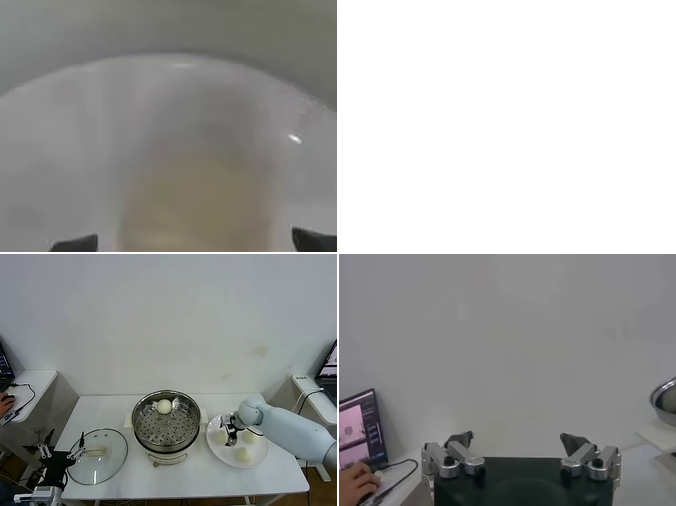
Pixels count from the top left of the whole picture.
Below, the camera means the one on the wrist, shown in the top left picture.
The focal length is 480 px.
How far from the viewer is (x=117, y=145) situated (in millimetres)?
239

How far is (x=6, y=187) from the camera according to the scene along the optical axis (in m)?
0.23

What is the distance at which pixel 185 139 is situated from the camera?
0.811ft

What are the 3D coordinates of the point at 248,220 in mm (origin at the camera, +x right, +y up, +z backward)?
(43, -51, -257)

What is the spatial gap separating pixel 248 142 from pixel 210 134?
21 mm

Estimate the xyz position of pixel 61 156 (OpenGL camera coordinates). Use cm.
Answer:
(-5.1, -1.5, -23.2)

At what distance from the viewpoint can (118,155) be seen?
24.0cm

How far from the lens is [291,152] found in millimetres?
257

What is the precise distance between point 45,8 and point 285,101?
131mm

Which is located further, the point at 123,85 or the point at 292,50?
the point at 292,50

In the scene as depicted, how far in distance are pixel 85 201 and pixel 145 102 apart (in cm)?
5.7

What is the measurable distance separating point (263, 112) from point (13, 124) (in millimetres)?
124

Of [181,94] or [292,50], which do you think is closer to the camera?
[181,94]

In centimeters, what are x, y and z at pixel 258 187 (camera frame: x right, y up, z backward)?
(4.9, -3.3, -25.7)

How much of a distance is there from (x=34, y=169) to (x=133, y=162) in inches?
1.90

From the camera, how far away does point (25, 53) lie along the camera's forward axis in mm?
240

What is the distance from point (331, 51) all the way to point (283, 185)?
84 mm

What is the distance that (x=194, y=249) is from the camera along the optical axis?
0.824 ft

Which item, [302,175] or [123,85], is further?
[302,175]

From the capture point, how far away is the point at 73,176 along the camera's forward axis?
0.24m

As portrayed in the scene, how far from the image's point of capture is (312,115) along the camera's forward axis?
0.828 feet
